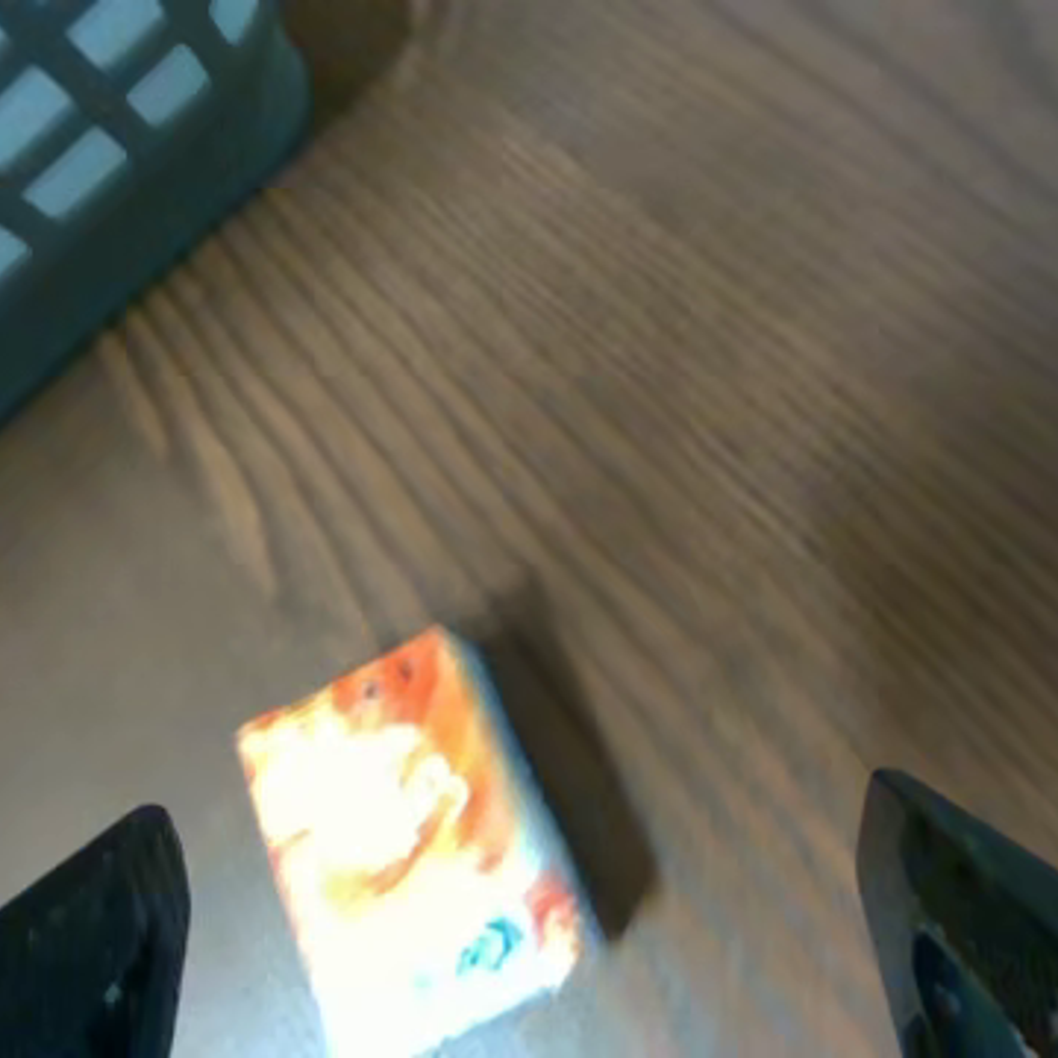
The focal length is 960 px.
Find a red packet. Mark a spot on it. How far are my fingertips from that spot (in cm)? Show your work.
Where the fingertips would meet: at (491, 875), depth ≈ 9.5 cm
Red packet: at (415, 847), depth ≈ 19.3 cm
Ahead = object depth − fingertip depth = 19.3 − 9.5 = 9.8 cm
Right of the fingertips ≈ -1.6 cm
Down from the fingertips ≈ 3.1 cm
Straight-line distance = √(ahead² + right² + down²) = √(9.8² + (-1.6)² + 3.1²) = 10.4 cm
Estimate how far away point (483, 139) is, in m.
0.285
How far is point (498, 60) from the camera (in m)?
0.292
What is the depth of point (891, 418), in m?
0.220
